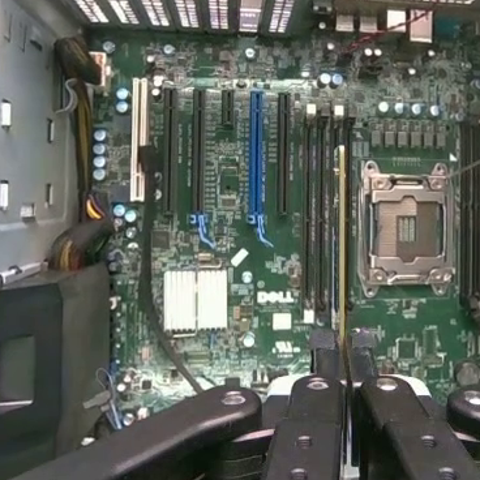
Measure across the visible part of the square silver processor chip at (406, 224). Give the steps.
Real size ~ 8.4 cm
Opposite edges: (406, 175), (406, 285)
Size in pixels = 285 - 175 = 110 px
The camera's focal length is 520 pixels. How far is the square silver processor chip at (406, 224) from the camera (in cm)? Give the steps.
Depth = focal length * real size / size in pixels = 520 * 8.4 / 110 = 39.7 cm
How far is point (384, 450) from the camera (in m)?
0.09
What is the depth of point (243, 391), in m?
0.10
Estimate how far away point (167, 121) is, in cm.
36.7
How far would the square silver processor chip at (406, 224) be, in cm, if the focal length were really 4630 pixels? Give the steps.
Depth = focal length * real size / size in pixels = 4630 * 8.4 / 110 = 353.6 cm
